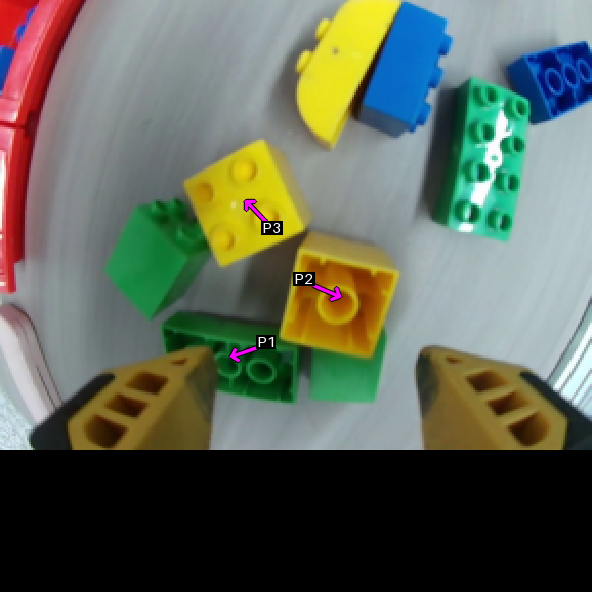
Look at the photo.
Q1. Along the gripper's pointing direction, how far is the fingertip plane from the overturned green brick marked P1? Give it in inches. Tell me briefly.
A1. Still 0.9 inches.

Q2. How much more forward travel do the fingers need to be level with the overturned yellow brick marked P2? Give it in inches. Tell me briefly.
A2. 0.8 inches in the pointing direction.

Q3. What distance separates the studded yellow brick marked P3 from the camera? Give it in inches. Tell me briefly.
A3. The depth is 3.8 inches.

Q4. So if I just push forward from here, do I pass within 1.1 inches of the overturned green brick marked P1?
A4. No

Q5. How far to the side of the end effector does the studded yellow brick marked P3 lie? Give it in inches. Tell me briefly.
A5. Close to 0.9 inches left.

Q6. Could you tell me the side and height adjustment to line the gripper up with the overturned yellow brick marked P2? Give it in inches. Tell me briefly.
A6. 0.3 inches right and 0.5 inches up should do it.

